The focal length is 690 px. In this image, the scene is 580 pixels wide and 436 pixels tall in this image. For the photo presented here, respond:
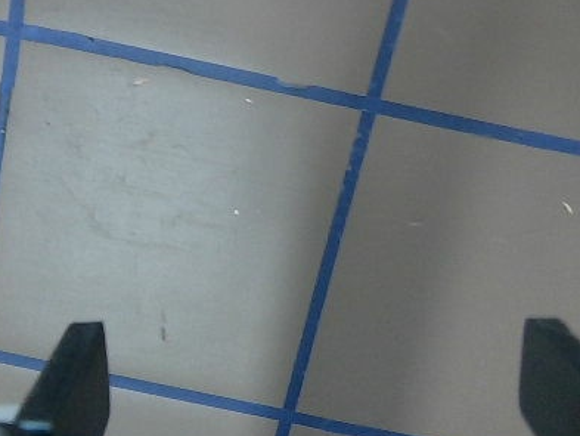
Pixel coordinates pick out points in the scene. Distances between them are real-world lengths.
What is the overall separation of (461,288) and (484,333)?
0.038 m

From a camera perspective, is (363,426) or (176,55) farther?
(363,426)

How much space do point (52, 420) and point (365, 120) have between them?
368 millimetres

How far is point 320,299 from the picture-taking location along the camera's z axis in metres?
0.494

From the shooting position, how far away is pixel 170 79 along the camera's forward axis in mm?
446

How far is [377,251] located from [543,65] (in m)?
0.164

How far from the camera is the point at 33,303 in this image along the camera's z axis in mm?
495

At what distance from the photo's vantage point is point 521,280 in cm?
49.0

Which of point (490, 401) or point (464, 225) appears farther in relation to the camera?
point (490, 401)

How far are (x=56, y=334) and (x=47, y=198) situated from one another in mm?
103

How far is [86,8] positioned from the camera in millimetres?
433

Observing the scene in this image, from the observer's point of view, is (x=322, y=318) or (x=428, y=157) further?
(x=322, y=318)

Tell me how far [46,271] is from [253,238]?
149 mm

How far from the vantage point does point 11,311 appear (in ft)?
1.630

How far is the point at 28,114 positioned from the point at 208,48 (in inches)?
5.11

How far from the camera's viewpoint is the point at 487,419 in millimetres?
523

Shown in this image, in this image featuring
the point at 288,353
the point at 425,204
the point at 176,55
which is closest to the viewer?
the point at 176,55

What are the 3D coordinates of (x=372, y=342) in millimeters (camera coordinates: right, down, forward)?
(59, 88, 504)

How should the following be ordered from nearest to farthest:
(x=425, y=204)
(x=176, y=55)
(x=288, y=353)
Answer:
(x=176, y=55) → (x=425, y=204) → (x=288, y=353)

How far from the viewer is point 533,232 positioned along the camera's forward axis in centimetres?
47.9

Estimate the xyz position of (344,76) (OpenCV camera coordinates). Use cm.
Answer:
(3.6, -9.2, 44.6)

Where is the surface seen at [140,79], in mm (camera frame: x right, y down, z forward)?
(-98, -91, 446)

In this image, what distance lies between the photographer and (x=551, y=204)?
473mm
